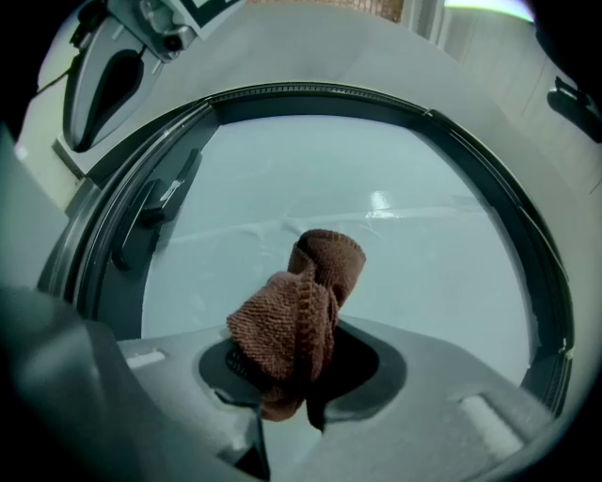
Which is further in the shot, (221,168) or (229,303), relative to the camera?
(221,168)

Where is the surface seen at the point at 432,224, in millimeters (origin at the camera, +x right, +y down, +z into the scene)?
(188, -23, 163)

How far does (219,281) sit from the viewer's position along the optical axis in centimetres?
12.5

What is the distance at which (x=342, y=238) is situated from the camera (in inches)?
3.42

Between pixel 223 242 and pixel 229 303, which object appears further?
pixel 223 242

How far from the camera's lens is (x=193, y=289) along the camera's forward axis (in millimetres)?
119

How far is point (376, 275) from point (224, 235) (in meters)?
0.17

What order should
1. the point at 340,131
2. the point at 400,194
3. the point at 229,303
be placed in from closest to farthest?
the point at 229,303 < the point at 400,194 < the point at 340,131

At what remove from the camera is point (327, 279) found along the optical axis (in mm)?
78

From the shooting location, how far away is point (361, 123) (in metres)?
0.34

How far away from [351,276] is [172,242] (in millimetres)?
204

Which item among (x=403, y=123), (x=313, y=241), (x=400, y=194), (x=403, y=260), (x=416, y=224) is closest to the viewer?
(x=313, y=241)

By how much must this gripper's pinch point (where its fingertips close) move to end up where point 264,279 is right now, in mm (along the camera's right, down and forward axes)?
(-28, -17, 21)

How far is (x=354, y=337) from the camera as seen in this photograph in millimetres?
65

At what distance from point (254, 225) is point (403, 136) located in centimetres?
50.3

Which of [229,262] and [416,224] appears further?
[416,224]

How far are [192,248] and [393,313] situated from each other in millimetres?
223

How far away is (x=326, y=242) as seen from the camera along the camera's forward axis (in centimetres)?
8.6

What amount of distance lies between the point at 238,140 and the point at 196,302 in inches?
12.81

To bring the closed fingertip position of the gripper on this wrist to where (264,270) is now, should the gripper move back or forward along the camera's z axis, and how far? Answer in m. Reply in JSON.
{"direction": "forward", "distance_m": 0.025}

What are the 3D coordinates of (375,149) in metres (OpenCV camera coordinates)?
(0.159, -0.197, 0.256)

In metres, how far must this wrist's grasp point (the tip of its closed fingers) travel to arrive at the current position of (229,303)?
0.06

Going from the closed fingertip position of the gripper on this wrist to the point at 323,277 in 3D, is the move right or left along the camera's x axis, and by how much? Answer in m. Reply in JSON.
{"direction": "right", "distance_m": 0.019}

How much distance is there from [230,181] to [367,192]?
0.20 metres

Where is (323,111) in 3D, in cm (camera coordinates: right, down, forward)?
(6.5, -40.0, 34.9)

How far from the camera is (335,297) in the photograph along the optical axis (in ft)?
0.26

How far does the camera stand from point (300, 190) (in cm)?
18.2
